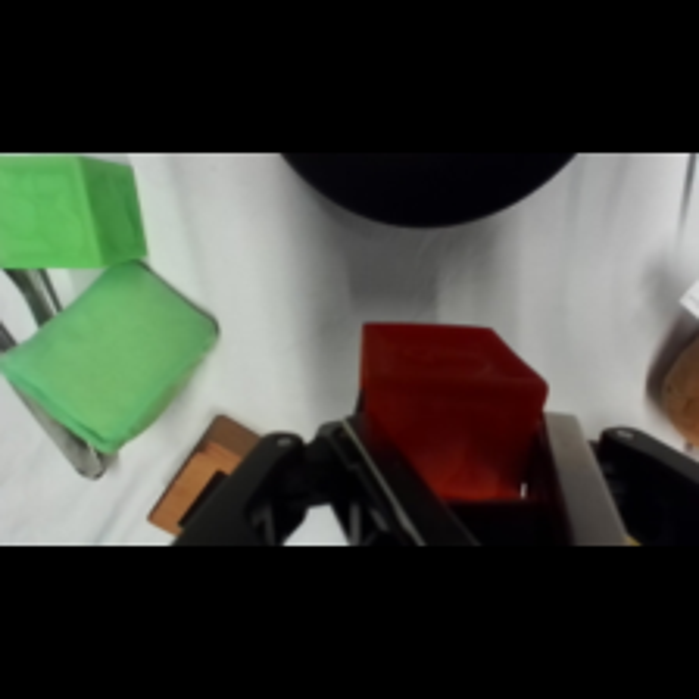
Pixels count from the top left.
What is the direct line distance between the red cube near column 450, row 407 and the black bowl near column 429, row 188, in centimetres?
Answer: 15.7 cm
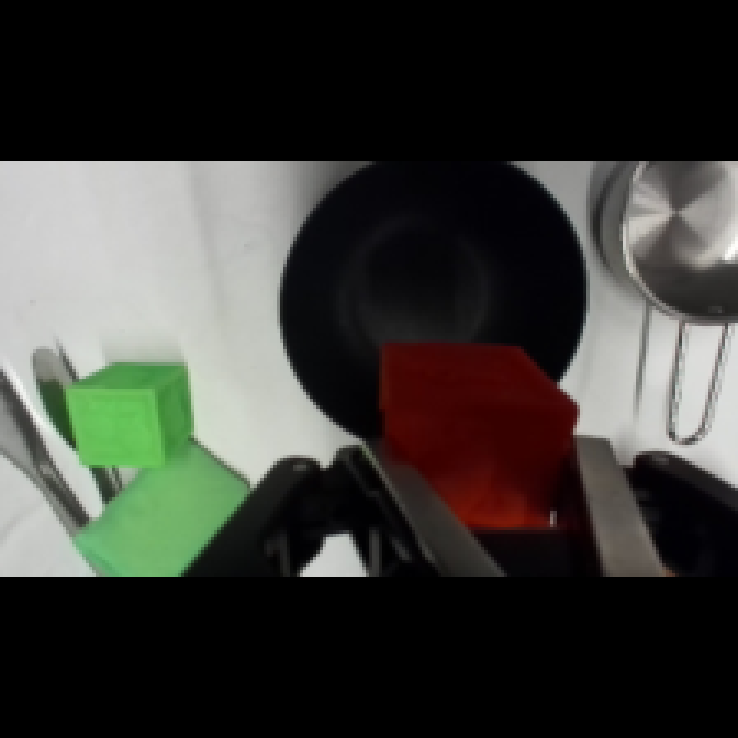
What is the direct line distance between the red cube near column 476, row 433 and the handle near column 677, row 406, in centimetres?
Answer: 28.3 cm
